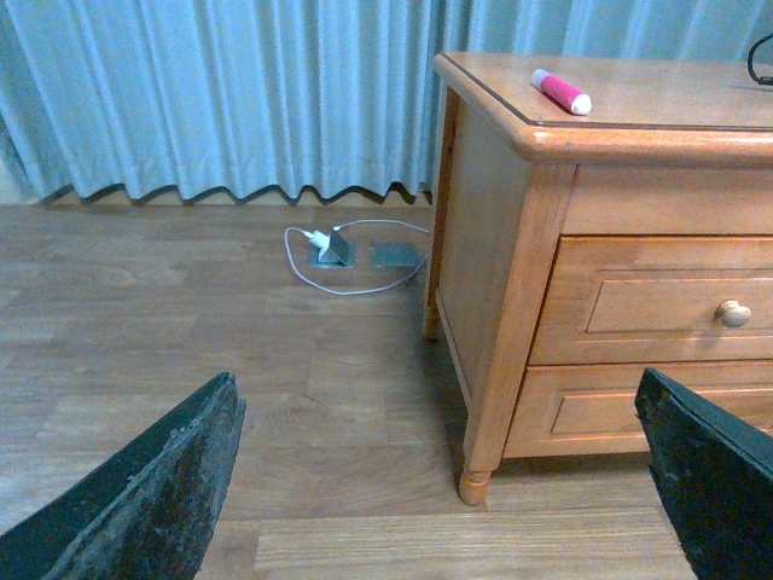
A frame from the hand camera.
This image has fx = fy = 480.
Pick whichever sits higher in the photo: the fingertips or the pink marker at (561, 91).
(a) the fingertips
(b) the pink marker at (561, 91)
b

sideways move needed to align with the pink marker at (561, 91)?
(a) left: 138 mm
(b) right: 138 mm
b

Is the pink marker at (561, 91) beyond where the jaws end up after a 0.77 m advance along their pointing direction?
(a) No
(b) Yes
a

